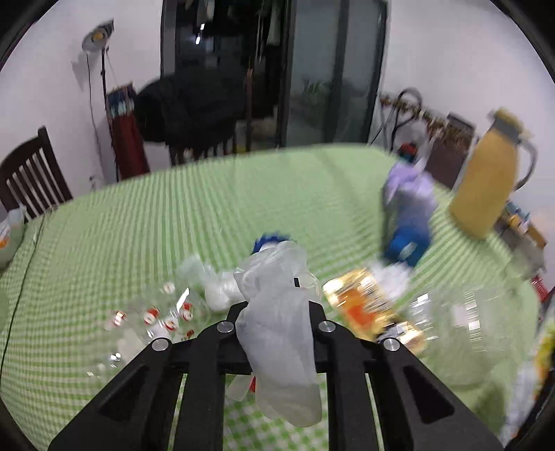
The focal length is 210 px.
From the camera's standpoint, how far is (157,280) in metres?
0.237

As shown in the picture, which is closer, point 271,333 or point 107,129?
point 271,333

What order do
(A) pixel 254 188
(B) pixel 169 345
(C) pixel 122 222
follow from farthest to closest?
1. (A) pixel 254 188
2. (C) pixel 122 222
3. (B) pixel 169 345

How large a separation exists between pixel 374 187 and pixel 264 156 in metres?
0.279

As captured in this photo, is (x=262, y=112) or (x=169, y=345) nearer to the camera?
(x=169, y=345)

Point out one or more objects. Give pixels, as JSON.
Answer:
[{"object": "blue bottle cap", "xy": [269, 240]}, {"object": "clear plastic container", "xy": [465, 329]}, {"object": "squashed clear plastic bottle", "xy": [152, 322]}]

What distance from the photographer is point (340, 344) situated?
0.067 metres

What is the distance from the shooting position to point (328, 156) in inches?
21.80

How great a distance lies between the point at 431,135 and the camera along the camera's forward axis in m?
1.412

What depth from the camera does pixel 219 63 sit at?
234.7 centimetres

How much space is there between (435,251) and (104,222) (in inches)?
24.03

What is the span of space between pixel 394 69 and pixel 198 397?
119.22 inches

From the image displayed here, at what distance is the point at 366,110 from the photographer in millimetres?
2127

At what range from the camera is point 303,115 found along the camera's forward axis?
1.908m

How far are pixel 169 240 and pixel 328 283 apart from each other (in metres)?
0.231

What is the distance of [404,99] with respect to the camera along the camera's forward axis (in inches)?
76.98

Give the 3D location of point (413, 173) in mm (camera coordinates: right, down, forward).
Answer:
(296, -127, 369)

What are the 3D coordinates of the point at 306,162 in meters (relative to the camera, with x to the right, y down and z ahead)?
(0.079, -0.176, 0.509)
